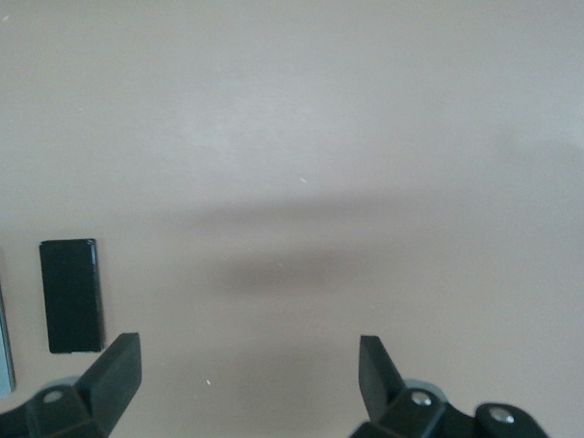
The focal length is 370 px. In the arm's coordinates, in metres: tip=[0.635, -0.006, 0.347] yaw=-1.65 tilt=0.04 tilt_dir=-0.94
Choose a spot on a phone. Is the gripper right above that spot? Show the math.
Phone: pixel (69, 269)
Where the gripper would land: (260, 229)
Offset right in the picture ≈ -0.260 m
Offset up in the picture ≈ -0.048 m
Picture right, in the arm's axes = (cos(yaw), sin(yaw)) = (cos(-1.65), sin(-1.65)) = (-0.079, -0.997)
Picture up, in the arm's axes = (-sin(yaw), cos(yaw)) = (0.997, -0.079)
Move = offset right × picture right + offset up × picture up = -0.260 × (-0.079, -0.997) + (-0.048) × (0.997, -0.079) = (-0.027, 0.263) m
Target = tip + move = (0.635, -0.006) + (-0.027, 0.263) = (0.608, 0.257) m
Length of the move = √((-0.027)² + 0.263²) = 0.264 m
Lined up (within 0.02 m)? 0.264 ≥ 0.02, so no
